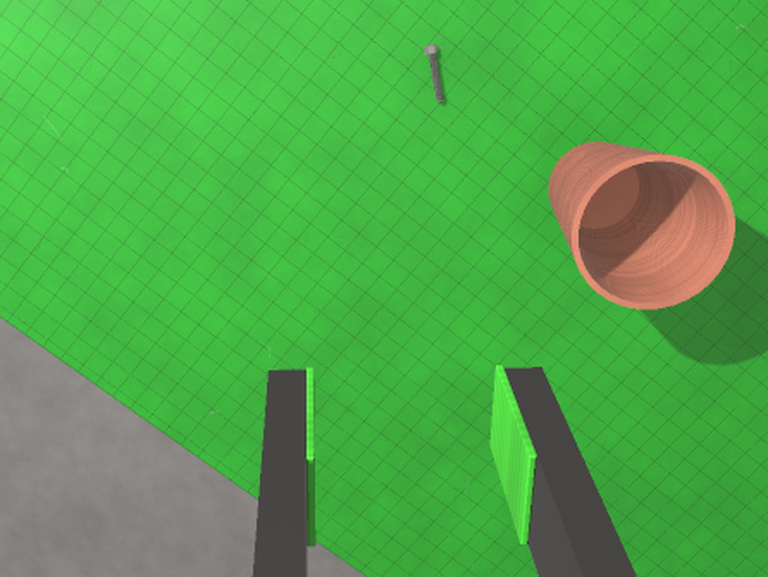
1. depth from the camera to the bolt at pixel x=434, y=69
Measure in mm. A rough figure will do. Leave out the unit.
469
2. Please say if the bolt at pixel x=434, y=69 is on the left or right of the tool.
right
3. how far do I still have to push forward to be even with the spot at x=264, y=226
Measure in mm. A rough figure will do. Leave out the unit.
368
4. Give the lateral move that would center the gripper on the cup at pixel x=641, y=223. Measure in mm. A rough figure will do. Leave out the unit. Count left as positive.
-168
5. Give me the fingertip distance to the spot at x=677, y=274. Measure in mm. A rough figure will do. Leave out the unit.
361
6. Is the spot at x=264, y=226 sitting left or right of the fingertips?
left
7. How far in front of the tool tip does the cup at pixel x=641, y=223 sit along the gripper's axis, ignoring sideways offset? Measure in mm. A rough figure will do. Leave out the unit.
346
